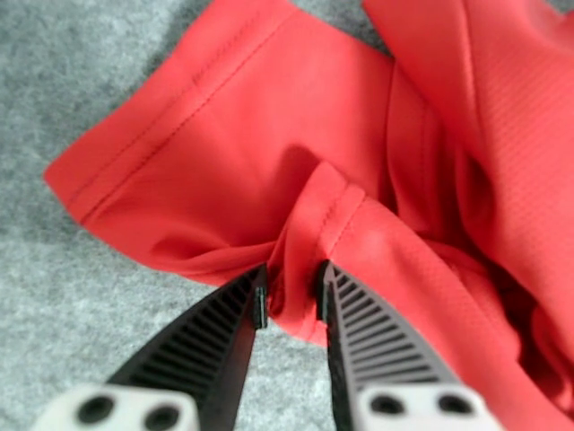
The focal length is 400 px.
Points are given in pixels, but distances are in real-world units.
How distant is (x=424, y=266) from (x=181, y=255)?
0.076 metres

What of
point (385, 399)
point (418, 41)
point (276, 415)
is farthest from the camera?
point (276, 415)

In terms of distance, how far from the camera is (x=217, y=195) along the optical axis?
0.130 metres

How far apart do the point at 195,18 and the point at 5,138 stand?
0.071 metres

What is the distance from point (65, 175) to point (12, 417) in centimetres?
9.0

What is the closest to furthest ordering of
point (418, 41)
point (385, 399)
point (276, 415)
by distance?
point (385, 399) < point (418, 41) < point (276, 415)

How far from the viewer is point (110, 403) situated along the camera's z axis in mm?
72

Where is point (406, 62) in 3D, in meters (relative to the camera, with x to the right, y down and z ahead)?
(0.035, -0.044, 0.117)

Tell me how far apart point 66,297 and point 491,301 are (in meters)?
0.137

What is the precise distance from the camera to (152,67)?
0.423 ft

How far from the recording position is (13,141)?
0.130 meters

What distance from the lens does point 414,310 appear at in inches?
4.77

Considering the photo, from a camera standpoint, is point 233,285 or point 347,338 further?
point 233,285

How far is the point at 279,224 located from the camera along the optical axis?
132mm

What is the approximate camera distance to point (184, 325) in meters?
0.096

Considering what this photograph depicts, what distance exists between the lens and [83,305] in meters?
0.138

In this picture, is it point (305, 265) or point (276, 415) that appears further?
point (276, 415)

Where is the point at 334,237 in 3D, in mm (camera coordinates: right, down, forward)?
(15, 6, 122)

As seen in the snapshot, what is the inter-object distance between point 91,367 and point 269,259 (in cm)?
7.4

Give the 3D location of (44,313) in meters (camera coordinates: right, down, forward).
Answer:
(-0.082, 0.033, 0.138)

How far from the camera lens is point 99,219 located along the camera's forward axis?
0.127 m

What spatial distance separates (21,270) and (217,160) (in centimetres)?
7.6

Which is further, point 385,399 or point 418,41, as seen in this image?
point 418,41
